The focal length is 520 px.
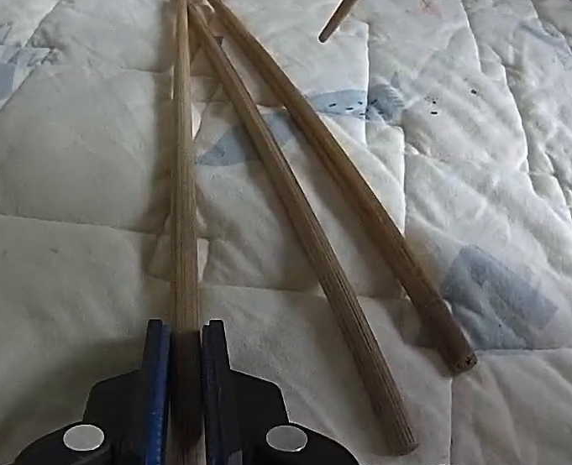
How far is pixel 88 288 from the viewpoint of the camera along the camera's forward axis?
5.19 inches

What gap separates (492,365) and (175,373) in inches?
3.47

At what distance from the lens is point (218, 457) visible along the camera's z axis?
0.079 m

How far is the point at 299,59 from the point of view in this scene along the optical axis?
0.214 m

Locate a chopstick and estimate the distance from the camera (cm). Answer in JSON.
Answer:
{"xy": [183, 166], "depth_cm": 16.0}

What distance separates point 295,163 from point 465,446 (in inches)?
4.10

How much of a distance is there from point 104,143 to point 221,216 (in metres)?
0.050

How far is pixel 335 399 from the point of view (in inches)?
4.97

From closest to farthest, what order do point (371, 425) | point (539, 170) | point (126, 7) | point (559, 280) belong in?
1. point (371, 425)
2. point (559, 280)
3. point (539, 170)
4. point (126, 7)

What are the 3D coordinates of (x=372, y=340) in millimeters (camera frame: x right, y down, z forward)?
(23, 28, 133)

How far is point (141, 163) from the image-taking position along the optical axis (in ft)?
0.534

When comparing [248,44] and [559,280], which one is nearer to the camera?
[559,280]

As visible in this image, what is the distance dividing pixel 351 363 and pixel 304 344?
14 millimetres

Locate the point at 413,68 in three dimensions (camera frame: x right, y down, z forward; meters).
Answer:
(0.061, -0.073, 0.225)

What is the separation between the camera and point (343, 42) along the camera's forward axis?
0.230 metres

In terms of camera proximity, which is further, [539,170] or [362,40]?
[362,40]

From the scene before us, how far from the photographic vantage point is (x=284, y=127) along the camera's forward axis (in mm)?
184

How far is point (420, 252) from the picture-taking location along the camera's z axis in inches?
6.28
